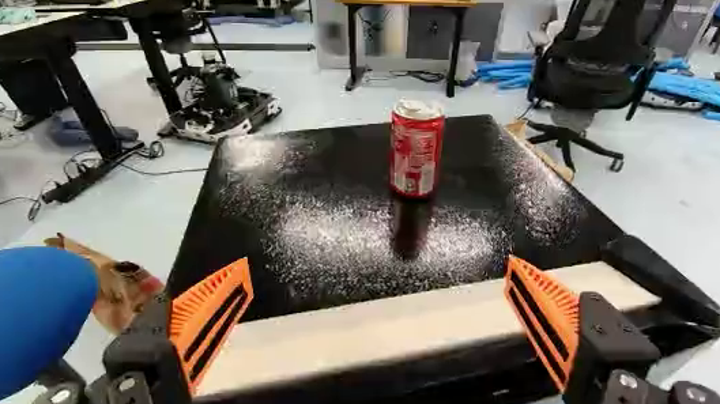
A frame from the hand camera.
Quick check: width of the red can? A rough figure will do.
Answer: 5 cm
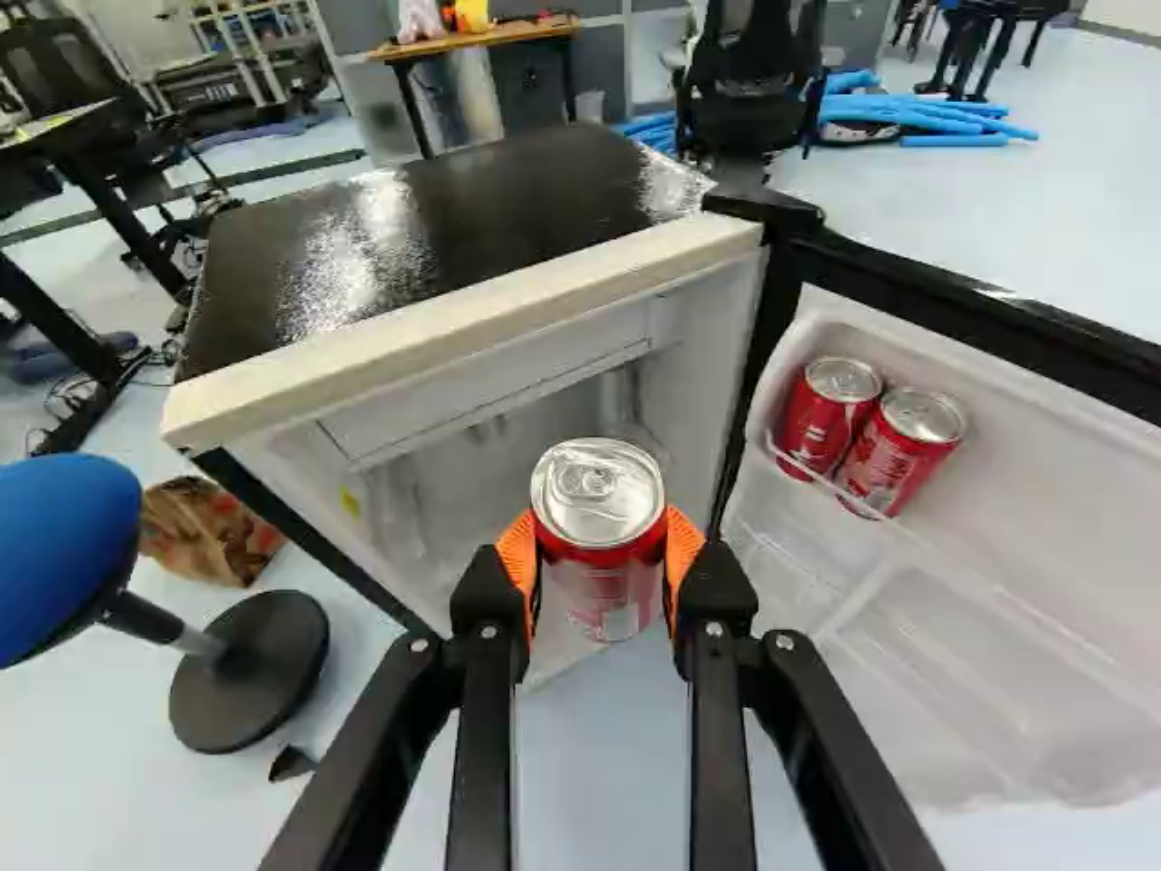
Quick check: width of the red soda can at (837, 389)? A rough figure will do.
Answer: 6 cm
